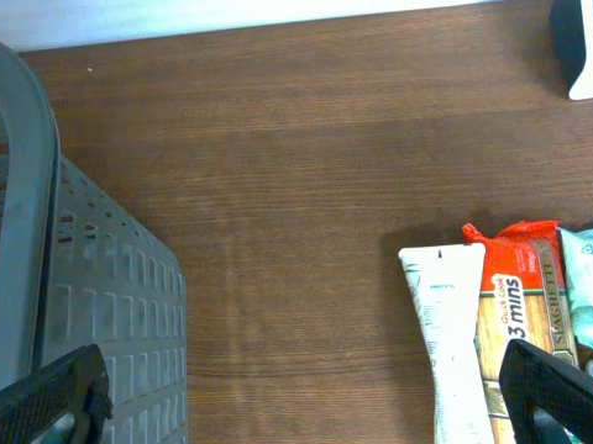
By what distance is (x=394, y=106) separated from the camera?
456 millimetres

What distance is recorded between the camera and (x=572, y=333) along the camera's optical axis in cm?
34.6

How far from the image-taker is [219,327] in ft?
1.364

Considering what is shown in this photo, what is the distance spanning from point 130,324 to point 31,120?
153 millimetres

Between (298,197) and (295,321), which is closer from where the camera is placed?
(295,321)

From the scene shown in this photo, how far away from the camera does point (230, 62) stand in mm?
500

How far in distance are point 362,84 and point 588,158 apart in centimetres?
25.6

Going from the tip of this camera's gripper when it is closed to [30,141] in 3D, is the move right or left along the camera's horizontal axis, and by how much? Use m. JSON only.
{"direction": "left", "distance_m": 0.107}

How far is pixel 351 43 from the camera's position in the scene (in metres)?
0.485

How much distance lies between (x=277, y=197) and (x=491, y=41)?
0.312 metres

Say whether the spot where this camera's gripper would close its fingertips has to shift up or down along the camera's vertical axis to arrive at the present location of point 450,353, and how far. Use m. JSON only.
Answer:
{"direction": "down", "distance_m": 0.083}

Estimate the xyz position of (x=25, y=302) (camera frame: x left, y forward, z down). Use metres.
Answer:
(0.095, 0.142, 0.028)

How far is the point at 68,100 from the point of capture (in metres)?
0.515

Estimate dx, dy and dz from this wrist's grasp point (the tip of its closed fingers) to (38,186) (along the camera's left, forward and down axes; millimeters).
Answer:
(100, 59, -47)

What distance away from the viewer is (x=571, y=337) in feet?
1.122

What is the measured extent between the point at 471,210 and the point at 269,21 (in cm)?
33.7

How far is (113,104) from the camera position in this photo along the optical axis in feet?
1.656

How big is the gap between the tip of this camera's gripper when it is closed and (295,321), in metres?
0.319

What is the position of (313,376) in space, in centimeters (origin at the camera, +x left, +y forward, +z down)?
(-1.6, 39.1, 15.2)

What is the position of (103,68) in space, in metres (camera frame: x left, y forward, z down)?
(0.249, 0.522, -0.199)

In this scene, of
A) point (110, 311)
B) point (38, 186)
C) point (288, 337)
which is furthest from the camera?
point (288, 337)

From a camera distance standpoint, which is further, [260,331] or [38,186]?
[260,331]

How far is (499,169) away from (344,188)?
0.548ft

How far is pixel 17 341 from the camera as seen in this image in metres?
0.138

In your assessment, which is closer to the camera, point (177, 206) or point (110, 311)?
point (110, 311)

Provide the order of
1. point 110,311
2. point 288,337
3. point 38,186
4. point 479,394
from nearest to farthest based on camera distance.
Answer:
point 38,186 < point 110,311 < point 479,394 < point 288,337

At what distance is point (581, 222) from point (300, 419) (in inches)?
13.50
